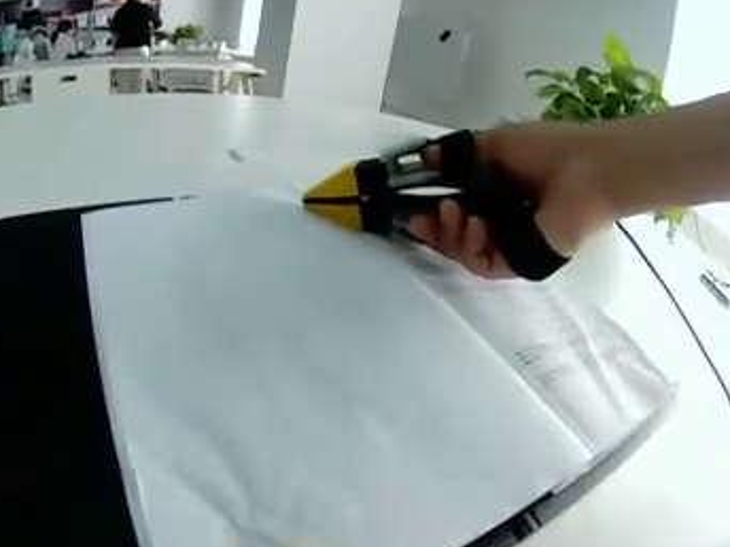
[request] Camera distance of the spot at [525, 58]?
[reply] 103.5 inches.
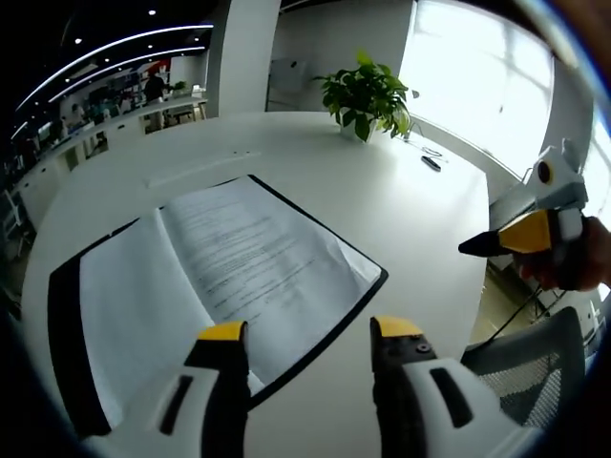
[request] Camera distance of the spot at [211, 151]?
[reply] 18.9 inches.
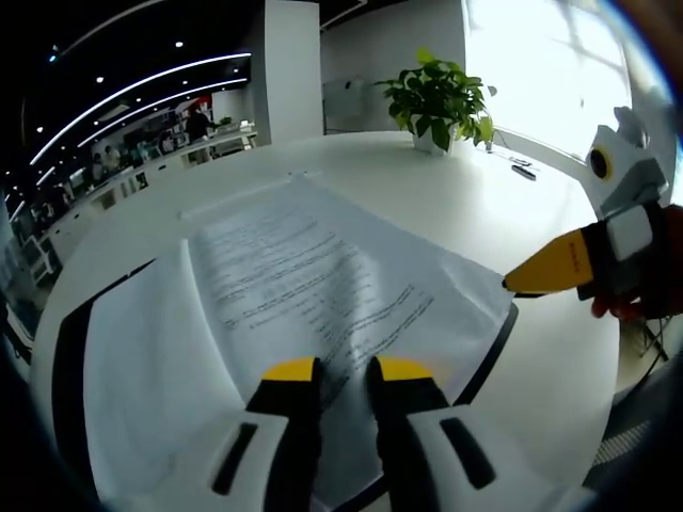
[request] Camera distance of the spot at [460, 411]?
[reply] 2.1 inches.
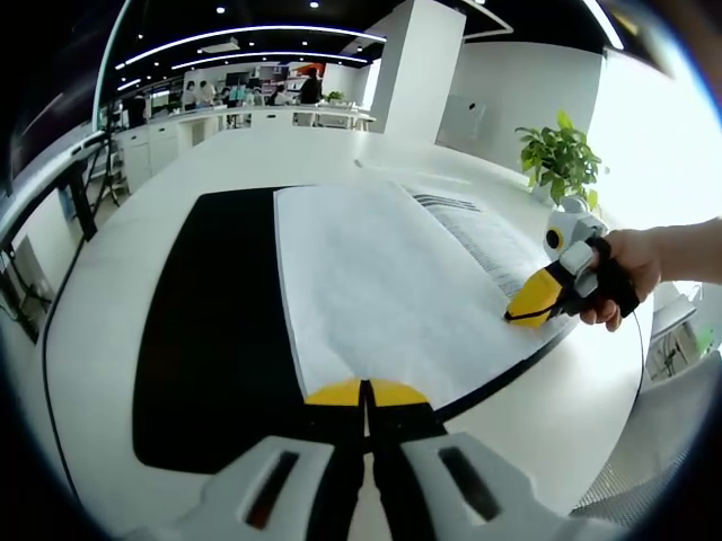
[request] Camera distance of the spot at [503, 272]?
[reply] 8.8 inches.
